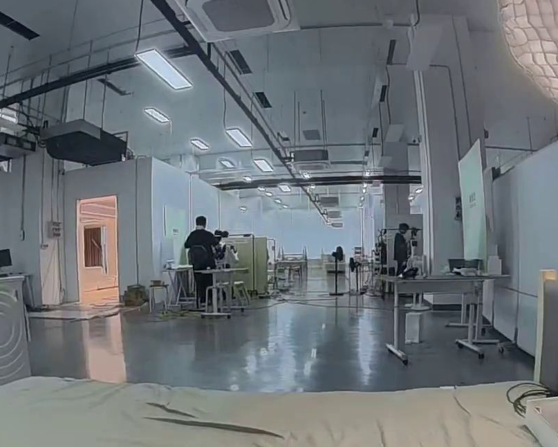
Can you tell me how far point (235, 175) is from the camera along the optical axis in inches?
326.29

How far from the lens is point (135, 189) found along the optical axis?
7447 mm

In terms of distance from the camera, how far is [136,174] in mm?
7493

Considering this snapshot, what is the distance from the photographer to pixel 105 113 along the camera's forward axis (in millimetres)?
7380

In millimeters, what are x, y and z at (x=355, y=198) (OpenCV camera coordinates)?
(1454, -493, 7507)

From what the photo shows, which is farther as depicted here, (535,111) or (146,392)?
(535,111)

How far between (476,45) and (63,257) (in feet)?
30.13

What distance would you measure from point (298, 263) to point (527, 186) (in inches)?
183.65

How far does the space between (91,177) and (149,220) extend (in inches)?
68.36

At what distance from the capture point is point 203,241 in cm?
699.5

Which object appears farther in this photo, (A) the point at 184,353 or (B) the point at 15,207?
(B) the point at 15,207

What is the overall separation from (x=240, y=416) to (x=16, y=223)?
8.01 meters

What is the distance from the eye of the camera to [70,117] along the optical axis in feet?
23.16

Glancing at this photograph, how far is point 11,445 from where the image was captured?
0.72 m

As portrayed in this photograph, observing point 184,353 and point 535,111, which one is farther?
point 535,111

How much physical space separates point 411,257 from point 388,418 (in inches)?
248.46

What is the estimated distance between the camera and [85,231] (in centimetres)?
757.5

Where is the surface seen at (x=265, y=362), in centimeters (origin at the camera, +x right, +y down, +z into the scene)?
(-12.3, 123.3, 333.9)

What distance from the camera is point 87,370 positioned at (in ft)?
10.02

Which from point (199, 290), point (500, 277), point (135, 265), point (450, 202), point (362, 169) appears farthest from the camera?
point (362, 169)

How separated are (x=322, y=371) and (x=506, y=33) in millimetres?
2712

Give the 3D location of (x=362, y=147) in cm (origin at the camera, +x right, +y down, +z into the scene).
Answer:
(170.5, -158.9, 797.1)

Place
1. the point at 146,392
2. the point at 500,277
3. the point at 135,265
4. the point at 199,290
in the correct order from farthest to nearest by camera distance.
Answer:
the point at 135,265, the point at 199,290, the point at 500,277, the point at 146,392
